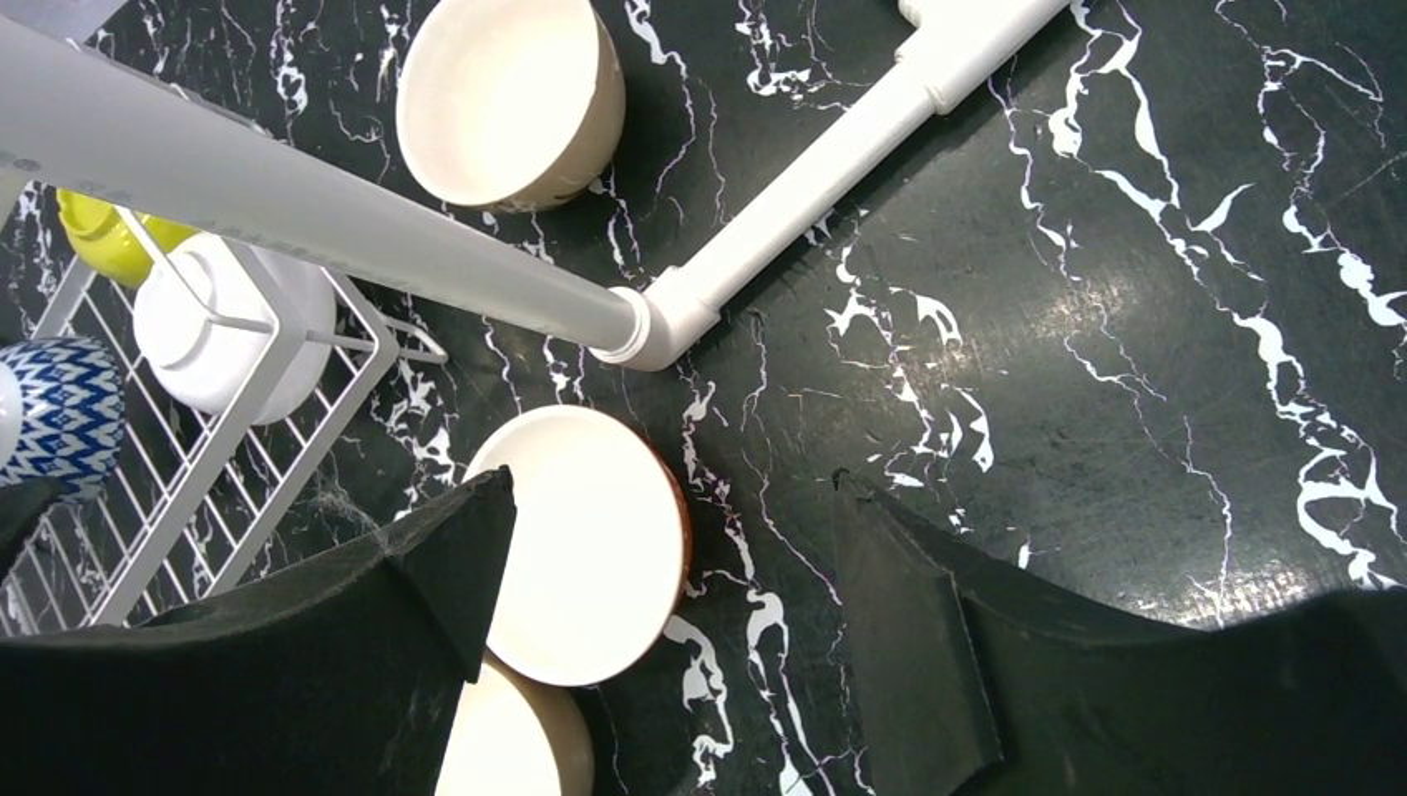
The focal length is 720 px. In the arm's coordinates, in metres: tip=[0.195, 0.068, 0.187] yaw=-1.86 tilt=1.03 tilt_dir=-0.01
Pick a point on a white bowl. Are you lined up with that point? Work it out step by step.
White bowl: pixel (598, 551)
Going straight down, the gripper lands at: (858, 481)
Offset right in the image ≈ -0.115 m
Offset up in the image ≈ -0.031 m
Image right, in the arm's axes = (cos(yaw), sin(yaw)) = (cos(-1.86), sin(-1.86)) = (-0.285, -0.958)
Image up, in the arm's axes = (-sin(yaw), cos(yaw)) = (0.958, -0.285)
Move = offset right * image right + offset up * image up = -0.115 * (-0.285, -0.958) + (-0.031) * (0.958, -0.285) = (0.003, 0.119) m
Target = tip + move = (0.195, 0.068) + (0.003, 0.119) = (0.198, 0.187) m
Distance to move = sqrt(0.003^2 + 0.119^2) = 0.119 m
Lined up (within 0.02 m)? 0.119 >= 0.02, so no
